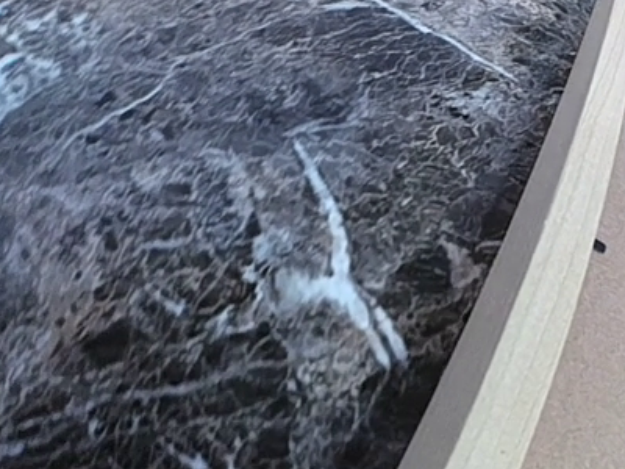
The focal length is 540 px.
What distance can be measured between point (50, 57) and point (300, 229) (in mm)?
94

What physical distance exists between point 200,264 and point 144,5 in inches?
3.74

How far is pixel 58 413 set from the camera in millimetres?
107

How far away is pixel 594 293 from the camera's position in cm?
15.7

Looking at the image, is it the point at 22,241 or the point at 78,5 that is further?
the point at 78,5

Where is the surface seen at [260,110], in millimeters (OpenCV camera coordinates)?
(-16, -37, 159)

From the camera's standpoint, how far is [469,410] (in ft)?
0.365

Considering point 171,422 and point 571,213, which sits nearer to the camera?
point 171,422

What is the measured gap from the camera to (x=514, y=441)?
0.110 meters

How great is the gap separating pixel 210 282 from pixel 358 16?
4.69 inches

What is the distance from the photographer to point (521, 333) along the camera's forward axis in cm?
12.2

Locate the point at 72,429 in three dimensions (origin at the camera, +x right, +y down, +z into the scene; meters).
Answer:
(-0.055, 0.042, 0.107)

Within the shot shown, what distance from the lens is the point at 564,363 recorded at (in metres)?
0.143

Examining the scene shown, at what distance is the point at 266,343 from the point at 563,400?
0.284ft

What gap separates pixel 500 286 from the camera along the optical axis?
138 mm

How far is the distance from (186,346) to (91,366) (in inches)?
0.92

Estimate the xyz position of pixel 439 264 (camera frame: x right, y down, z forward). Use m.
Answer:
(0.037, 0.009, 0.154)

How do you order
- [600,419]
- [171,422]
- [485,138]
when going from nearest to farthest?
[171,422] → [600,419] → [485,138]

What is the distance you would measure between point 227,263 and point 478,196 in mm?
86

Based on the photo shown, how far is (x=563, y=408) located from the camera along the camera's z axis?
0.136 metres

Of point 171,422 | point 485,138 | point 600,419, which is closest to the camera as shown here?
point 171,422

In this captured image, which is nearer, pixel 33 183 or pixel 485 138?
pixel 33 183

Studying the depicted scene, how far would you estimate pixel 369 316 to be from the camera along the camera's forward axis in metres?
0.140
